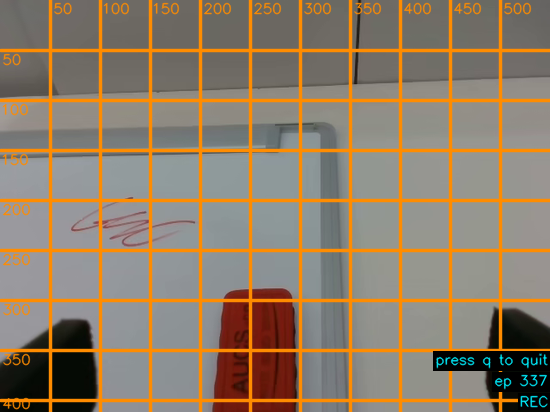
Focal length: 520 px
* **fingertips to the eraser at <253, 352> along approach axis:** 20.7 cm
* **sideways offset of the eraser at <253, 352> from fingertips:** 1.3 cm left
